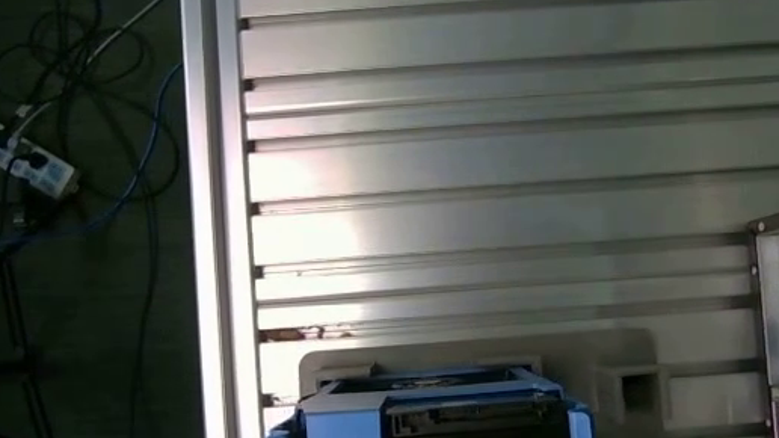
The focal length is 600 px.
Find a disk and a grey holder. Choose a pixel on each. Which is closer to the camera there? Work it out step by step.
Disk: at (470, 428), depth ≈ 21.5 cm
Grey holder: at (628, 373), depth ≈ 32.5 cm
Compare the depths: 21.5 < 32.5
Closer to the camera: disk
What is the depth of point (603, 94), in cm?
37.6
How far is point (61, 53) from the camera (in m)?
1.213
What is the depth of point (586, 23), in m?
0.378
